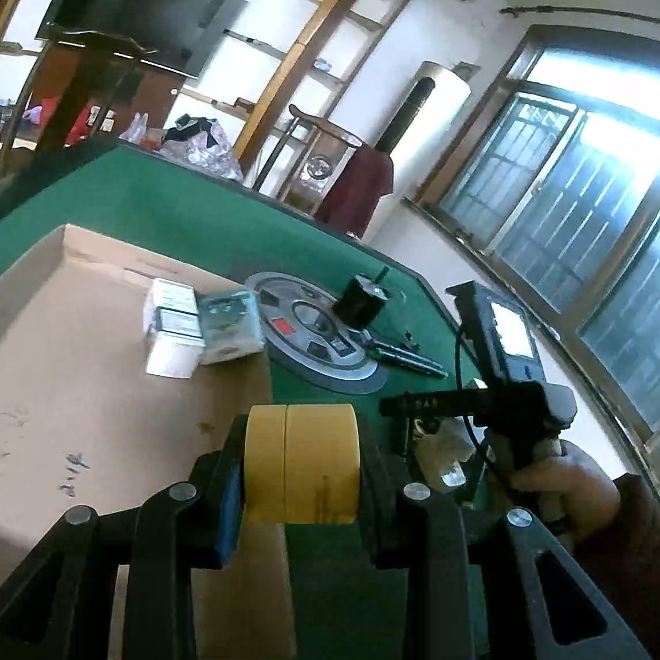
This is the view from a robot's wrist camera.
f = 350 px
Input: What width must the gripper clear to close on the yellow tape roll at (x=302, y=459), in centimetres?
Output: 3.3 centimetres
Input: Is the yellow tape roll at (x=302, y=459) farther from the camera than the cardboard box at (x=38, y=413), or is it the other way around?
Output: the cardboard box
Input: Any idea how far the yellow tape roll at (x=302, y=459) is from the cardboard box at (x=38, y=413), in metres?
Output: 0.168 metres
